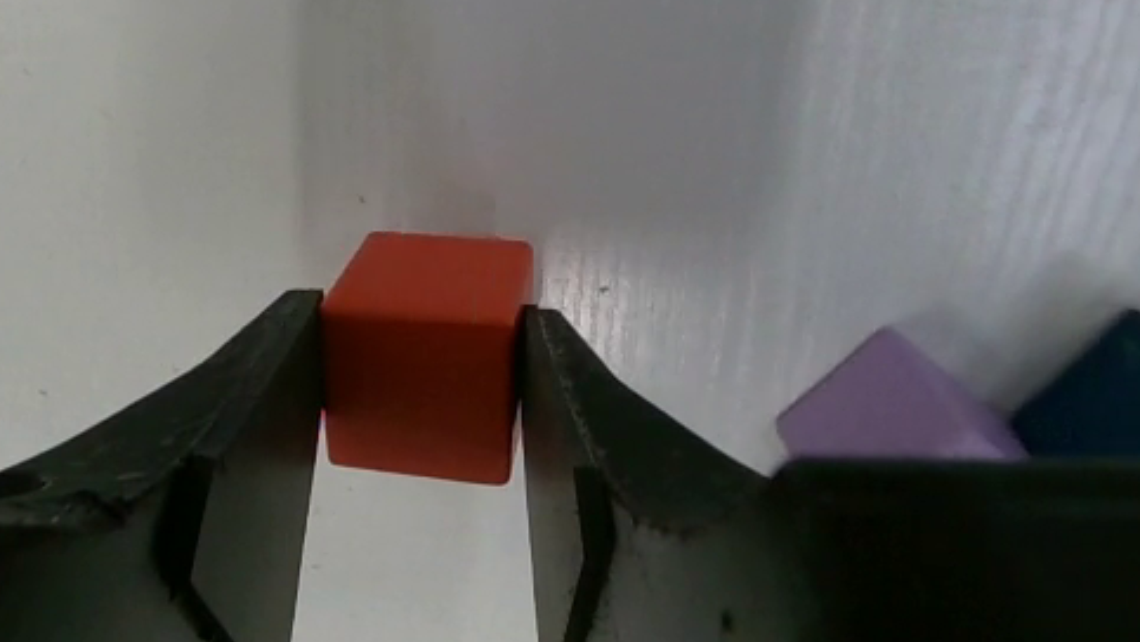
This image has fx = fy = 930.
A grasp on the red block located at (430, 355) requires a jaw opening of about 28 millimeters.
Checking the purple block located at (895, 402) against the red block located at (430, 355), the farther from the camera turns out to be the purple block.
The longest visible dimension of the red block located at (430, 355) is 40 millimeters.
